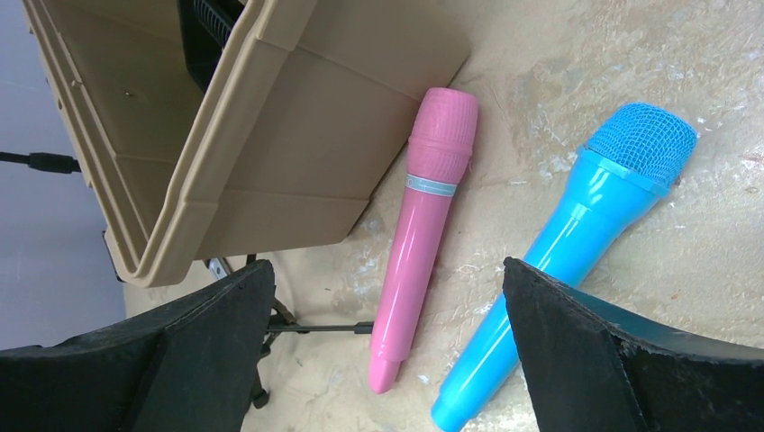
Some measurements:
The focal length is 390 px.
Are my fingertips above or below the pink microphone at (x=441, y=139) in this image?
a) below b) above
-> a)
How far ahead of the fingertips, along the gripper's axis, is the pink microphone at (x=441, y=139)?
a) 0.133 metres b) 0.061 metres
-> a)
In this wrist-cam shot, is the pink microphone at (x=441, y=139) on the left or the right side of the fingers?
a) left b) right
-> b)
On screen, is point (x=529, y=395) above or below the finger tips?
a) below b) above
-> a)
